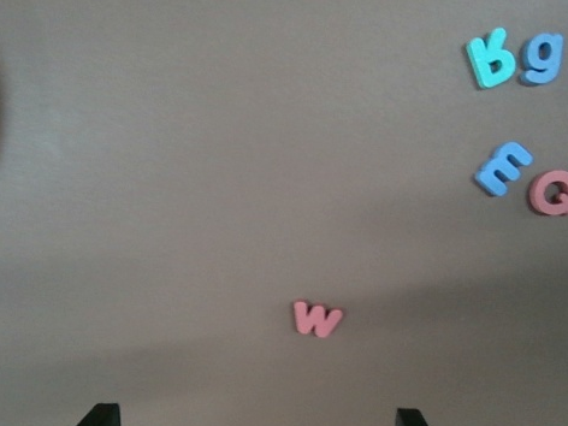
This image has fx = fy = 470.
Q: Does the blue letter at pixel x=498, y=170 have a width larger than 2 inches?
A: no
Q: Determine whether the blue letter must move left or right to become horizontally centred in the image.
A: left
